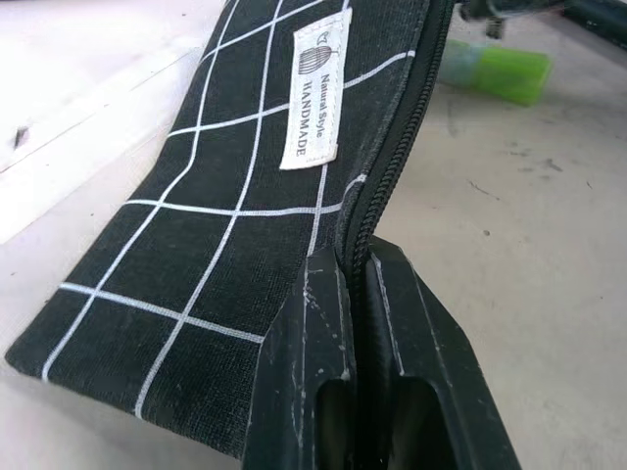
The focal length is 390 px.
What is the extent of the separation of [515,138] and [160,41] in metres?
0.222

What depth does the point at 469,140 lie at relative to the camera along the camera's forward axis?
0.180 metres

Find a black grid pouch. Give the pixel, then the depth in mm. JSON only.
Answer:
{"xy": [246, 187], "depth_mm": 151}

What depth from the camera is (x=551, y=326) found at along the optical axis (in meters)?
0.125

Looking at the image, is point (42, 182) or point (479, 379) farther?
point (42, 182)

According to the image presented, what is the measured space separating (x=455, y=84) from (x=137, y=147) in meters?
0.168

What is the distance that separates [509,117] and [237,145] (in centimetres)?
13.3

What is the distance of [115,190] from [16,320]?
66mm

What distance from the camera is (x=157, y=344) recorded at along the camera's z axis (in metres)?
0.119

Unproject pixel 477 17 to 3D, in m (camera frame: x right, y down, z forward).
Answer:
(0.068, -0.091, 0.159)

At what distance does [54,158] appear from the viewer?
0.620 feet

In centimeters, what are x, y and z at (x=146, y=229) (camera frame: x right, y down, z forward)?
(-6.7, -0.3, 15.5)

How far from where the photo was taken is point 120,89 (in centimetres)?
21.9

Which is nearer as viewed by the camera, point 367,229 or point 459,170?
point 367,229

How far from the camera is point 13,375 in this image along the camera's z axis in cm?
12.4

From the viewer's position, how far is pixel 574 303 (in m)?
0.130

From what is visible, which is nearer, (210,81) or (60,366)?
(60,366)

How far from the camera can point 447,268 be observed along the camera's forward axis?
5.44 inches
